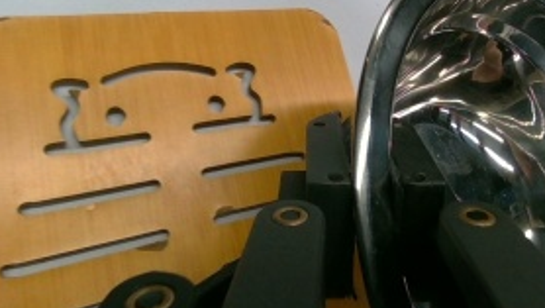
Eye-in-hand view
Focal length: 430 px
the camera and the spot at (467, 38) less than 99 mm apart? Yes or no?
no
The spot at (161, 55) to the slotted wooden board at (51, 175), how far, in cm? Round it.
Around 5 cm, point to point.
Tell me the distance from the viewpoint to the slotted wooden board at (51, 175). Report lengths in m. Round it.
Somewhere near 0.13 m.
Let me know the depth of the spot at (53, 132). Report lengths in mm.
It's about 132 mm away.
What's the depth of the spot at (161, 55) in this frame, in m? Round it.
Looks like 0.15 m.
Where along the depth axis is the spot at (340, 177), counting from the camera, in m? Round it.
That's 0.08 m.
